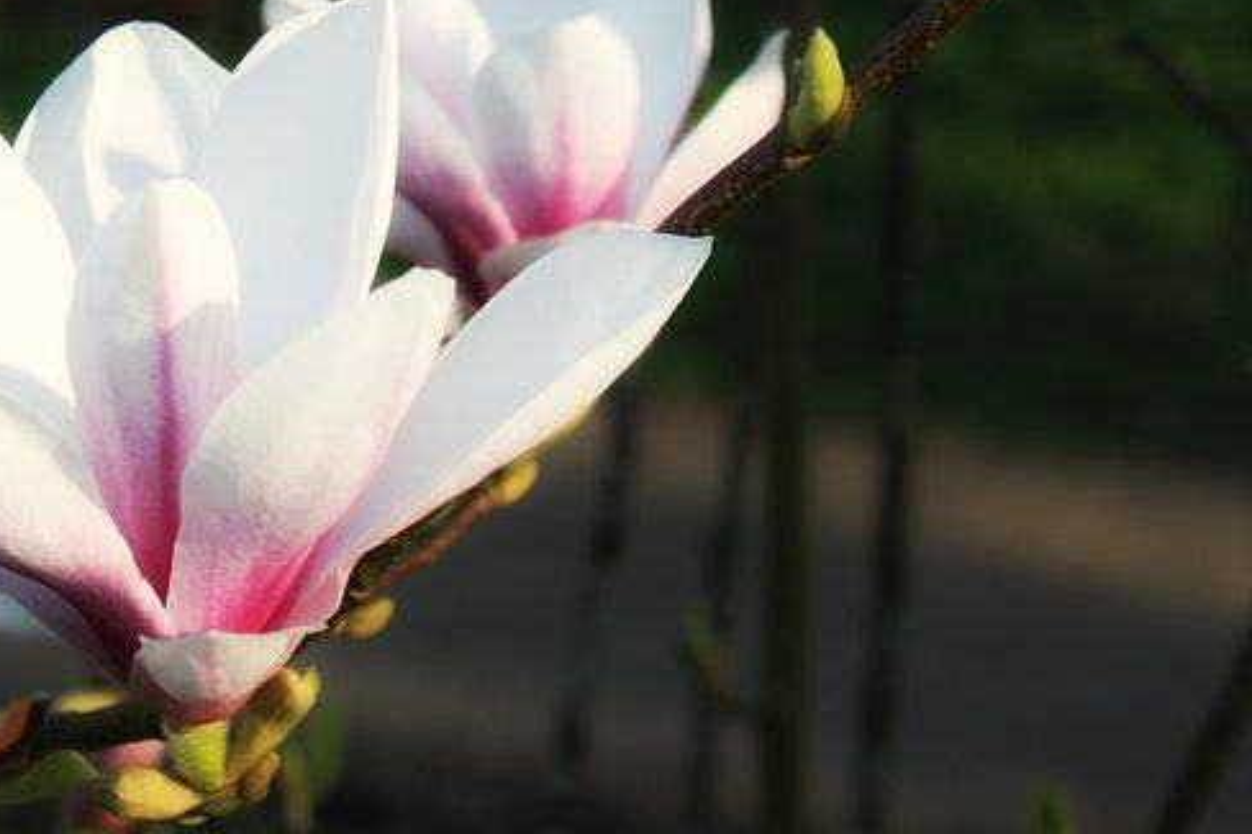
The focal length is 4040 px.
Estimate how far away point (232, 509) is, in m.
0.51
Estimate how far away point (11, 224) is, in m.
0.53
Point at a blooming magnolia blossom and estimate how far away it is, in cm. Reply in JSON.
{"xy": [180, 345], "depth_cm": 51.5}
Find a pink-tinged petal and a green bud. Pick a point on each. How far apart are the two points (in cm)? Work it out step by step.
Pink-tinged petal: at (152, 355), depth ≈ 51.3 cm
Green bud: at (817, 96), depth ≈ 51.5 cm
Difference across the image ≈ 9.1 cm
Depth difference = 51.5 - 51.3 = 0.2 cm
Distance = √(difference across the image² + depth difference²) = √(9.1² + 0.2²) = 9.1 cm
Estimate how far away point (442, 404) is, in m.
0.51
